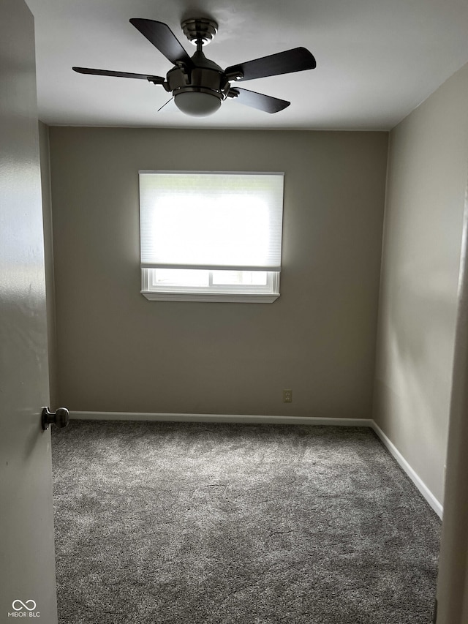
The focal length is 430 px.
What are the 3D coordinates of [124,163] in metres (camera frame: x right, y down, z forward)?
(-0.93, -1.26, 3.66)

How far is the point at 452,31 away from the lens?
197 centimetres

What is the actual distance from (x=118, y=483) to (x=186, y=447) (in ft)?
2.27

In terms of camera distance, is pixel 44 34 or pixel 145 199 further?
pixel 145 199

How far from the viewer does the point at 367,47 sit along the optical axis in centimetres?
215

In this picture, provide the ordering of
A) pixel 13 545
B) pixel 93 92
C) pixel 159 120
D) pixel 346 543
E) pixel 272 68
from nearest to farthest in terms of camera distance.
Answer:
pixel 13 545, pixel 272 68, pixel 346 543, pixel 93 92, pixel 159 120

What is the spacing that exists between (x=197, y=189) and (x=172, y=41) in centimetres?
200

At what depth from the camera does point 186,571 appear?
6.68 feet

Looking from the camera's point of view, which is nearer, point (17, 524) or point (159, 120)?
point (17, 524)

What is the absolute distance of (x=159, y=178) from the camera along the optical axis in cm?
364

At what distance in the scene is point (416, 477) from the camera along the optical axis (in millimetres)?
2885

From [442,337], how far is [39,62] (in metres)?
2.79

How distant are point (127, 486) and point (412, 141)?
121 inches

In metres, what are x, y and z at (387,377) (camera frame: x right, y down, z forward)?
(1.25, 0.53, 3.52)

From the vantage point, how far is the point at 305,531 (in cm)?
237

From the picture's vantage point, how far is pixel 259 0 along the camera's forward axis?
1780mm

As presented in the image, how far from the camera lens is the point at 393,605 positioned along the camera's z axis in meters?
1.87

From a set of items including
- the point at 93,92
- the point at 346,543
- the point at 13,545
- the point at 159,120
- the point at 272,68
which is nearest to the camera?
the point at 13,545

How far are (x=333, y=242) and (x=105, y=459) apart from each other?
2510 mm

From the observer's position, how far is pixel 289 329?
381 centimetres

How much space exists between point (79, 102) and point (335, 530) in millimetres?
3203

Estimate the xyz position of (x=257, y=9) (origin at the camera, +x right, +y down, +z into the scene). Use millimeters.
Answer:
(101, -1293, 1846)

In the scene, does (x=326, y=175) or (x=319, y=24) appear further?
(x=326, y=175)
